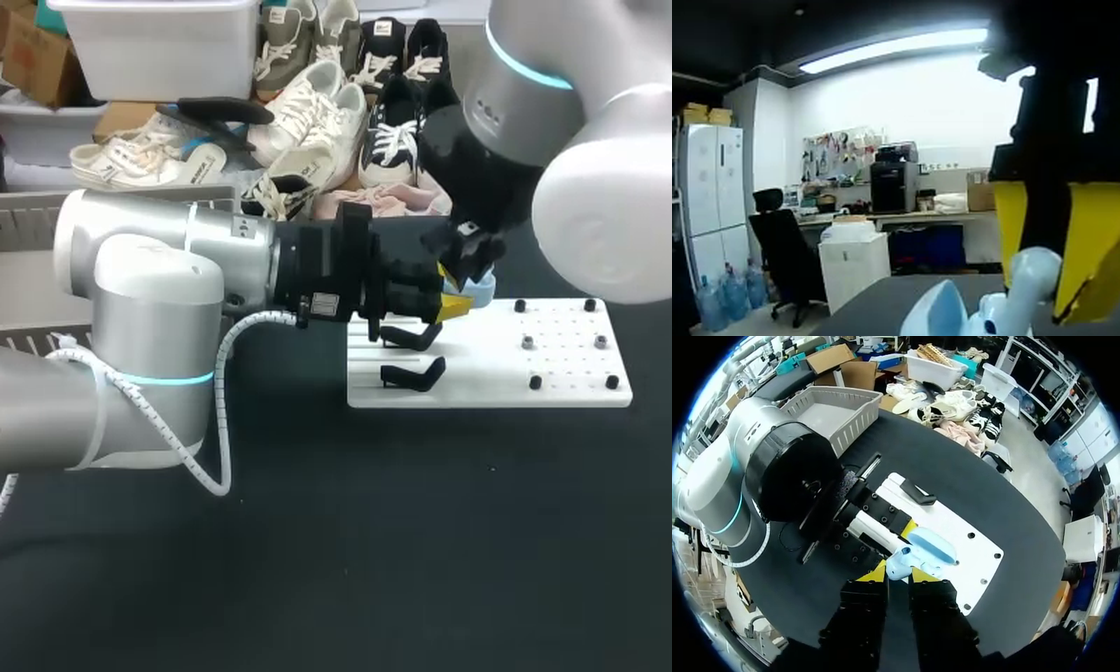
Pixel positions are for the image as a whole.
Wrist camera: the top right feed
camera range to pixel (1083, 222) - 6 cm
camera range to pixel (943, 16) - 281 cm
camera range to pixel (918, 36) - 283 cm
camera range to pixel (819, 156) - 372 cm
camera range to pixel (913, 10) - 275 cm
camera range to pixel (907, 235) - 278 cm
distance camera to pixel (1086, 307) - 5 cm
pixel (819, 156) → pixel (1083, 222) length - 380 cm
